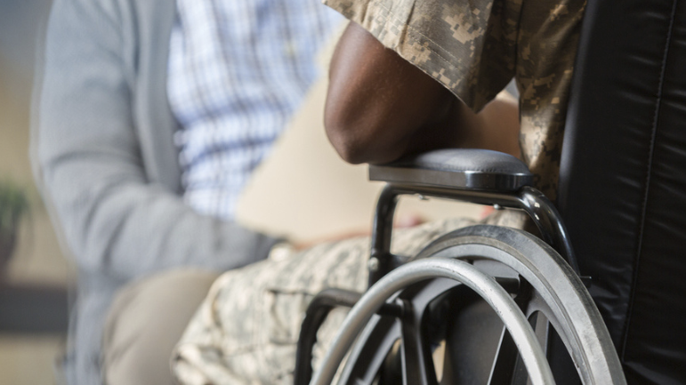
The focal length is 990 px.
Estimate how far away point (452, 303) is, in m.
1.093
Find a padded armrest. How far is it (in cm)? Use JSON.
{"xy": [457, 170], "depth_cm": 99.3}
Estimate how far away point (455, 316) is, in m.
1.091
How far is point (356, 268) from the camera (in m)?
1.389
